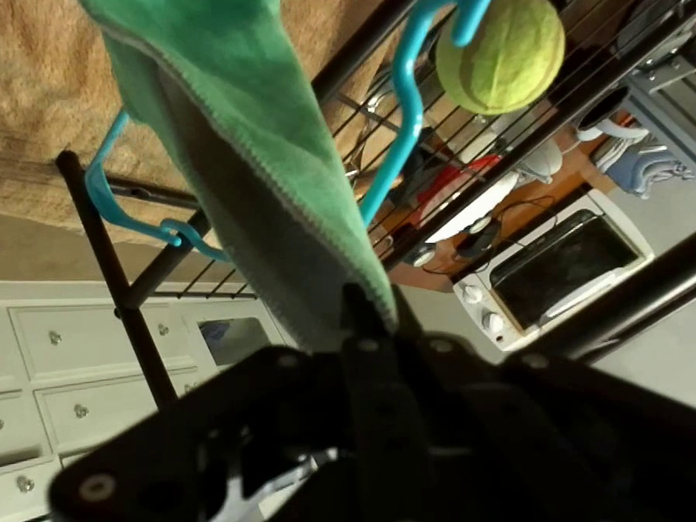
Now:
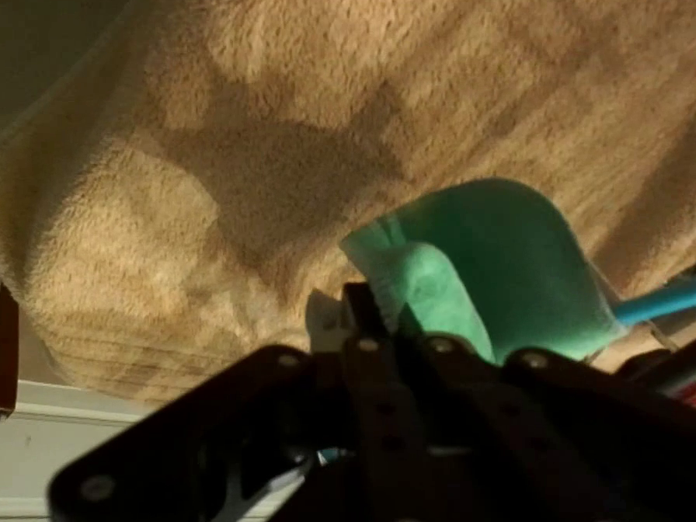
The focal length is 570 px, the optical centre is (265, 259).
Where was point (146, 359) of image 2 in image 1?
out of view
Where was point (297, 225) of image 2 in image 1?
out of view
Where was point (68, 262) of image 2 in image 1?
out of view
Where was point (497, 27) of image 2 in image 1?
out of view
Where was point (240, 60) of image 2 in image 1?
out of view
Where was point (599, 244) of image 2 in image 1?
[343, 2]
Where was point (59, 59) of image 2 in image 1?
out of view
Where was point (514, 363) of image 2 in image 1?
on the gripper
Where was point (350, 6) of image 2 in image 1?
out of view
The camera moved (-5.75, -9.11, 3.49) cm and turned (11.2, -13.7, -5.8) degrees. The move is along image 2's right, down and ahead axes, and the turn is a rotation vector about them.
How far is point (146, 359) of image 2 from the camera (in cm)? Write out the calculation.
In image 1: out of view, so can't triangulate
Estimated depth ≈ 38.8 cm
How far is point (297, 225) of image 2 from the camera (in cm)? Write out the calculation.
In image 1: out of view, so can't triangulate
Estimated depth ≈ 32.4 cm
